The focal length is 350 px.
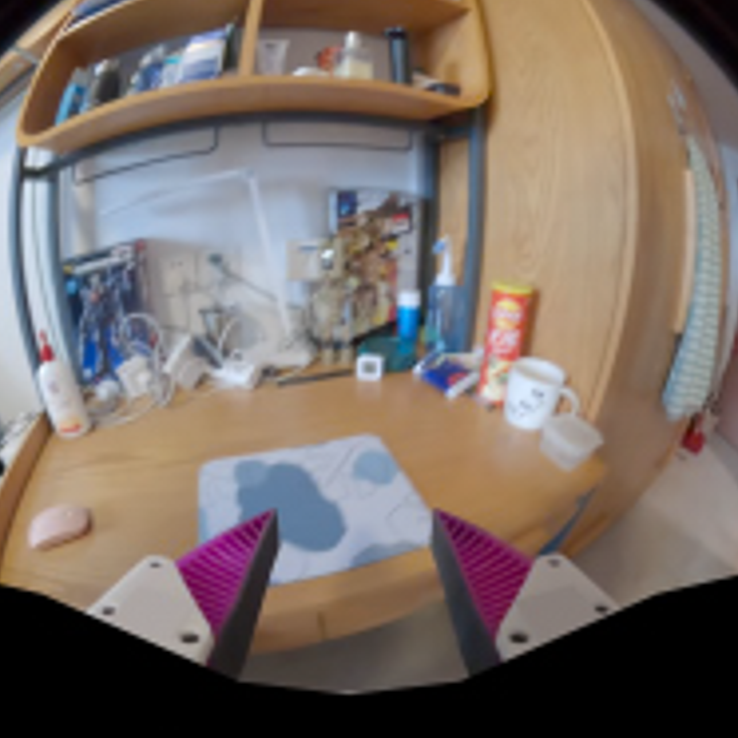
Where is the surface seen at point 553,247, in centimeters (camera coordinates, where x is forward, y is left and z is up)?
(38.3, -23.9, 15.7)

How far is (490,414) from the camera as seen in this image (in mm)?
451

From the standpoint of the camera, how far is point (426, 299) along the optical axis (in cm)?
65.0

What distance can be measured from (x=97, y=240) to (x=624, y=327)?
2.533 ft

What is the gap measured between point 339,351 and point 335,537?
0.368m

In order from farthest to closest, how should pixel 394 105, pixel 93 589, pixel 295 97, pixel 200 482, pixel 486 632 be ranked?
pixel 394 105
pixel 295 97
pixel 200 482
pixel 93 589
pixel 486 632

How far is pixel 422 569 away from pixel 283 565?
0.113 metres

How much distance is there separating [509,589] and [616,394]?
1.253ft

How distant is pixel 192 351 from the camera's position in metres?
0.500

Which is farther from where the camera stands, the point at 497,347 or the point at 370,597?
the point at 497,347

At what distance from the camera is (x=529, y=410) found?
1.317 ft

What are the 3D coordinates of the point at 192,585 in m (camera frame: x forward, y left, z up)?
(0.082, 0.054, -0.067)

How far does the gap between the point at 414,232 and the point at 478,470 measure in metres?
0.440

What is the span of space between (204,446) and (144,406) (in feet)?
0.503

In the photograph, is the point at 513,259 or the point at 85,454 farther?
the point at 513,259

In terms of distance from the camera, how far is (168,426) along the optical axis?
0.394 m

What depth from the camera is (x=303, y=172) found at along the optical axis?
0.508 meters

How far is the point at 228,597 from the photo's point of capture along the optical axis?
80mm

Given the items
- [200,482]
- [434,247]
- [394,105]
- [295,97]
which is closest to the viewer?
[200,482]

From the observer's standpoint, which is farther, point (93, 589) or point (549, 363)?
point (549, 363)

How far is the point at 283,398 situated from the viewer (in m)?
0.475

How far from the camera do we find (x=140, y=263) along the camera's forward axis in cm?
45.6

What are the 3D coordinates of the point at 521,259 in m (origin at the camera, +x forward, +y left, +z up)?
(0.443, -0.218, 0.155)
